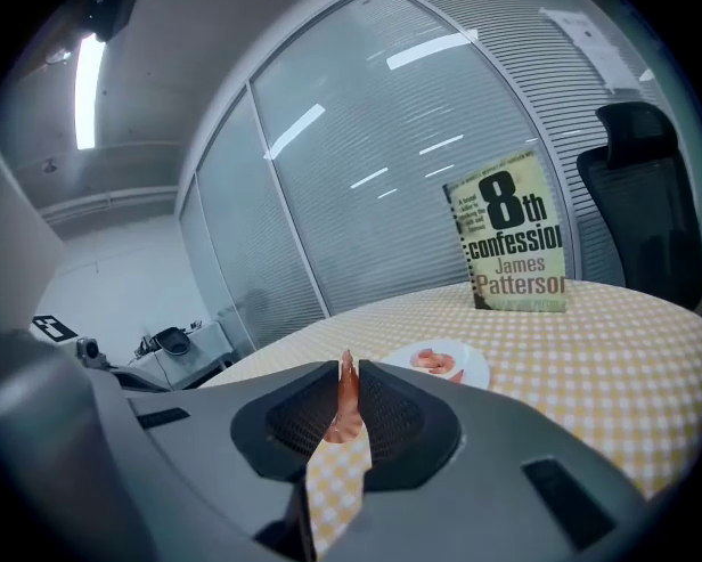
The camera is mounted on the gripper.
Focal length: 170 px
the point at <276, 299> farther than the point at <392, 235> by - 42.8 cm
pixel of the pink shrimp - <347, 402>
